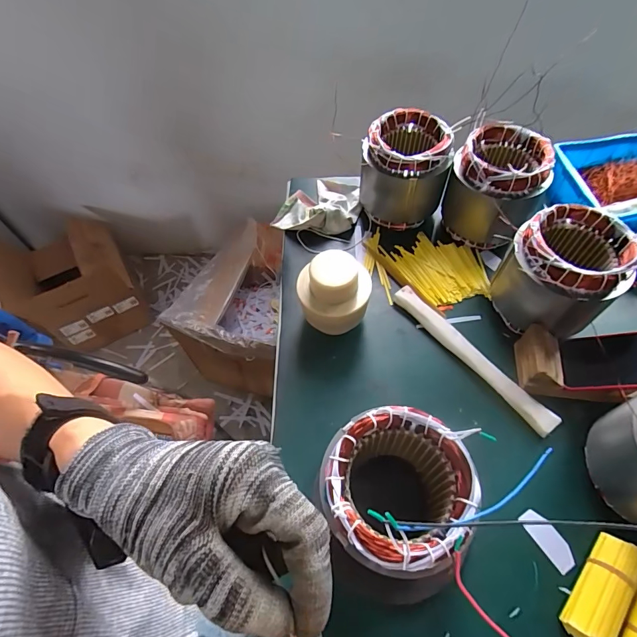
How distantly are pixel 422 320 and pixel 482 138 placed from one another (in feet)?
1.111

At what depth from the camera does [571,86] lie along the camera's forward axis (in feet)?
4.437

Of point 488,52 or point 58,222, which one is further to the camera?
point 58,222

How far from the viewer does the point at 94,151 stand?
1402 mm

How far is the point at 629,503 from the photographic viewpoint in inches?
18.36

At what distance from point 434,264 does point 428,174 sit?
15.4 centimetres

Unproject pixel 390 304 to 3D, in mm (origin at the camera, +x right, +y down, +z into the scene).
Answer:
(124, -23, 672)

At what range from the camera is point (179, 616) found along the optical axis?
31.8cm

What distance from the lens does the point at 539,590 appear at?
45.6 centimetres

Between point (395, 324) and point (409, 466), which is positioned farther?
point (395, 324)

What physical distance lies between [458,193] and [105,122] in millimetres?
1280

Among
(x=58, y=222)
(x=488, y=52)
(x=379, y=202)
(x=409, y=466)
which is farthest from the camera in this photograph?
(x=58, y=222)

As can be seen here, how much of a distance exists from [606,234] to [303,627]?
627 mm

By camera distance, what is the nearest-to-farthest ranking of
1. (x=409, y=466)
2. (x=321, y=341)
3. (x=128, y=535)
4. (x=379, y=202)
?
(x=128, y=535) → (x=409, y=466) → (x=321, y=341) → (x=379, y=202)

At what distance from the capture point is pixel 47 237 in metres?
1.510

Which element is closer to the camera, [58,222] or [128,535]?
[128,535]

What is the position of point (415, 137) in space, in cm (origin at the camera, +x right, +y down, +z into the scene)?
(18.1, -33.9, 73.1)

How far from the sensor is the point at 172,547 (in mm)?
166

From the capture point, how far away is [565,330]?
0.574 meters

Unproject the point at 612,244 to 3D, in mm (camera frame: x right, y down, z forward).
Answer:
(417, -105, 553)

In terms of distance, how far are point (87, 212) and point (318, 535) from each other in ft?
5.442

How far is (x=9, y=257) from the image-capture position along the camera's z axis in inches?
55.72

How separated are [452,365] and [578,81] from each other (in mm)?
1327
